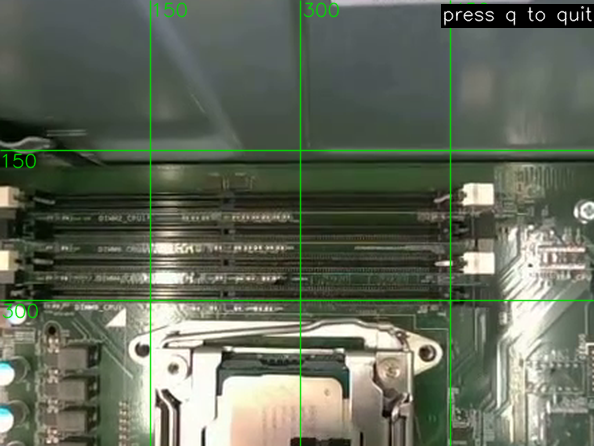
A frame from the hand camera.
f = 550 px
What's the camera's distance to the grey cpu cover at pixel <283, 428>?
About 16.9 cm.
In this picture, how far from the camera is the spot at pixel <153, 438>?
It's roughly 17.8 cm from the lens.
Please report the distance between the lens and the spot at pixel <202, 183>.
It's about 18.5 cm away.
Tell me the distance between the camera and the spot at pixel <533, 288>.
Maybe 17.9 cm.
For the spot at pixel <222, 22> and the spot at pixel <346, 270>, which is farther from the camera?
the spot at pixel <346, 270>
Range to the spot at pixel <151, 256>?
Looks like 18.3 cm.
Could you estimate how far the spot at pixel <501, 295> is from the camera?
It's roughly 17.9 cm from the lens.
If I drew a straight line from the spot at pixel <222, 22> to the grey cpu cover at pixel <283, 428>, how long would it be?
~12.5 cm
